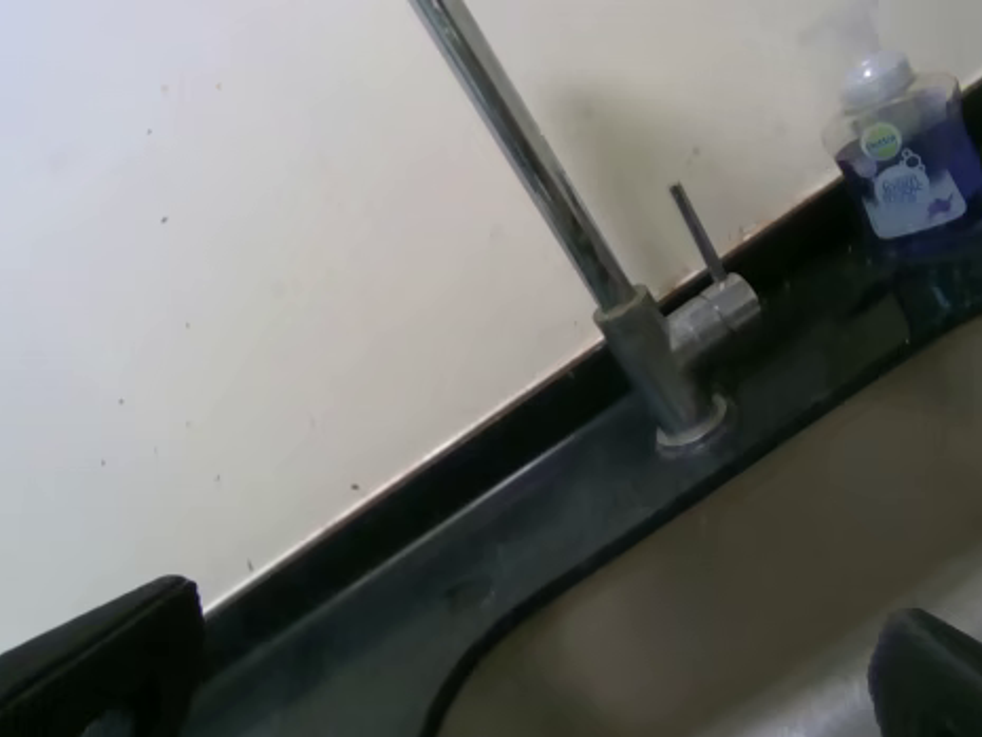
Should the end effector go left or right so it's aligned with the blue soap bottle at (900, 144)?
right
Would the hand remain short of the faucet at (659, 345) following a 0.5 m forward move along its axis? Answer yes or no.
no
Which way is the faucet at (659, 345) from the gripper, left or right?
right
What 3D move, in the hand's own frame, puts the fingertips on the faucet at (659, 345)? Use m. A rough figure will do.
0.06 m right, 0.09 m down, 0.29 m forward
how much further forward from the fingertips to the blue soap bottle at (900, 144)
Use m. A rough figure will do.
0.37 m
